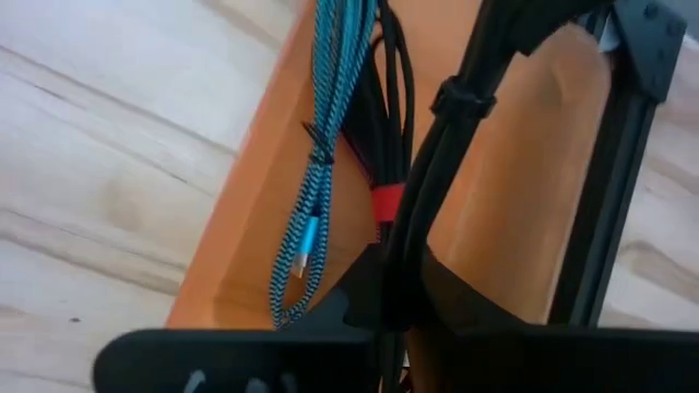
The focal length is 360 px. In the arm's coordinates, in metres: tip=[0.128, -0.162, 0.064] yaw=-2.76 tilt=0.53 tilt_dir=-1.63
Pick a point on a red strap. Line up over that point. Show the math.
Red strap: pixel (387, 194)
Going straight down, the gripper lands at: (341, 250)
Gap right in the picture ~ 0.015 m
Gap up in the picture ~ 0.025 m
Picture right, in the arm's axes = (cos(yaw), sin(yaw)) = (cos(-2.76), sin(-2.76)) = (-0.928, -0.372)
Picture up, in the arm's axes = (-sin(yaw), cos(yaw)) = (0.372, -0.928)
Move = gap right * picture right + gap up * picture up = 0.015 * (-0.928, -0.372) + 0.025 * (0.372, -0.928) = (-0.005, -0.029) m
New position = tip + move = (0.128, -0.162) + (-0.005, -0.029) = (0.123, -0.191) m
Length of the move = sqrt((-0.005)**2 + (-0.029)**2) = 0.029 m
Lined up before moving (within 0.02 m)? 0.029 >= 0.02, so no
